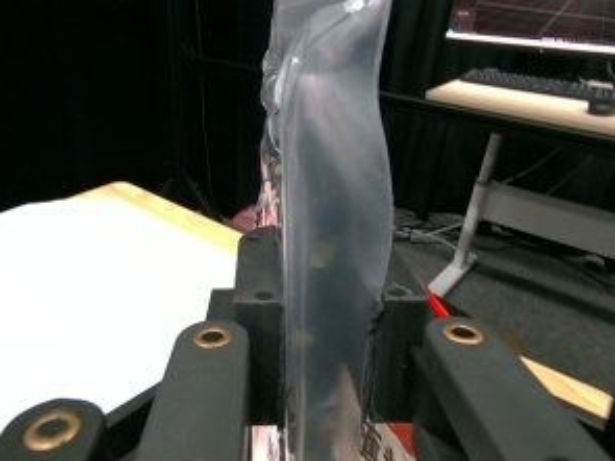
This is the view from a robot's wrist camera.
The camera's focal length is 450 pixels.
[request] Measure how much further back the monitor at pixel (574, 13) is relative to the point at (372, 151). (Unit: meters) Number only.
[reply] 1.27
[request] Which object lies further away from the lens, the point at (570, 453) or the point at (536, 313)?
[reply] point at (536, 313)
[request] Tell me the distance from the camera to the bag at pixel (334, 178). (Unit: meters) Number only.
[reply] 0.07
